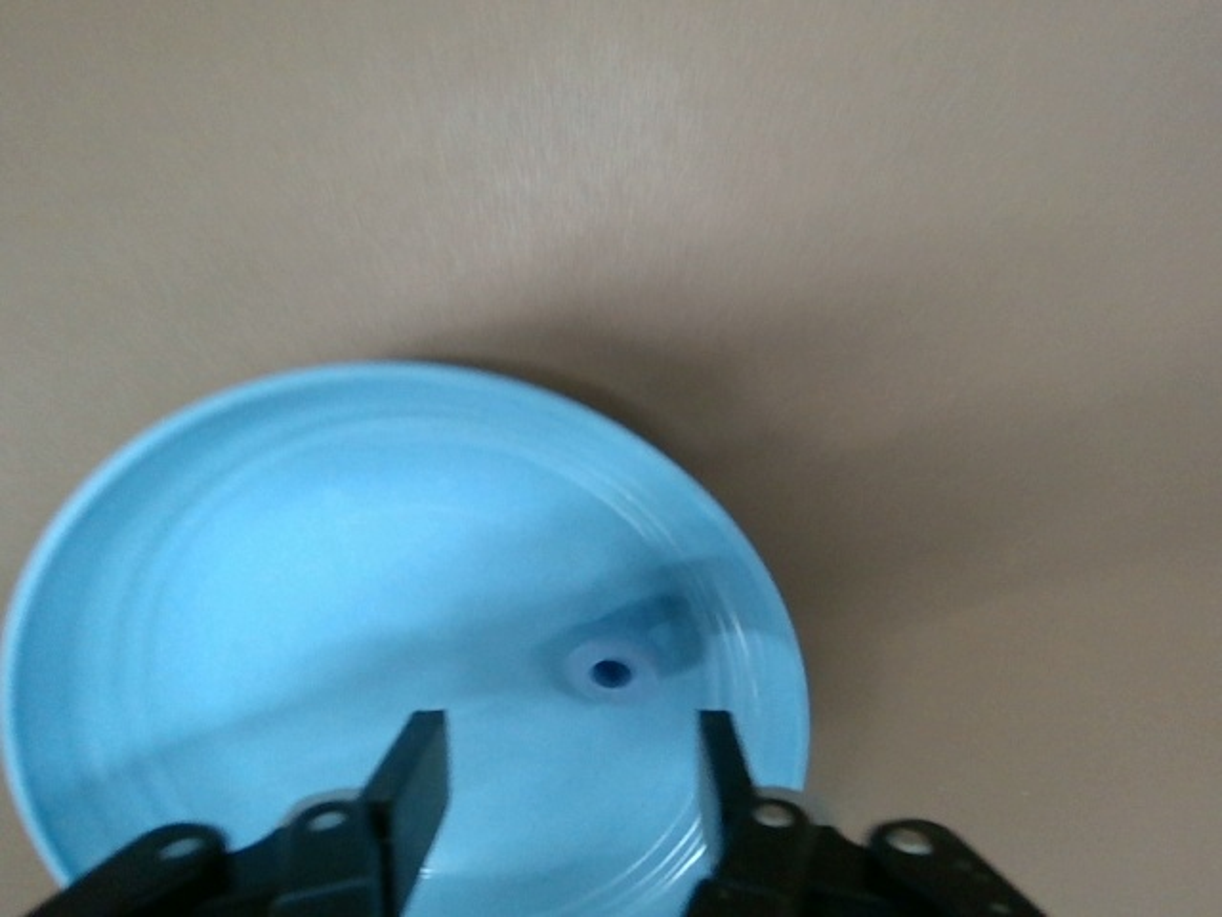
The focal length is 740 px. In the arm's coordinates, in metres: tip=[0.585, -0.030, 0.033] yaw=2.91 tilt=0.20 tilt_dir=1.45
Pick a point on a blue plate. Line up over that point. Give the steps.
Blue plate: pixel (329, 553)
Spot straight below the gripper: (574, 669)
Gap right in the image: about -0.060 m
Gap up in the image: about 0.033 m
Image right, in the arm's axes = (cos(yaw), sin(yaw)) = (cos(2.91), sin(2.91)) = (-0.973, 0.230)
Image up, in the arm's axes = (-sin(yaw), cos(yaw)) = (-0.230, -0.973)
Move = gap right * image right + gap up * image up = -0.060 * (-0.973, 0.230) + 0.033 * (-0.230, -0.973) = (0.051, -0.046) m
Target = tip + move = (0.585, -0.030) + (0.051, -0.046) = (0.636, -0.076) m
Length of the move = sqrt(0.051^2 + (-0.046)^2) = 0.069 m
Lined up before moving (within 0.02 m)? 0.069 >= 0.02, so no
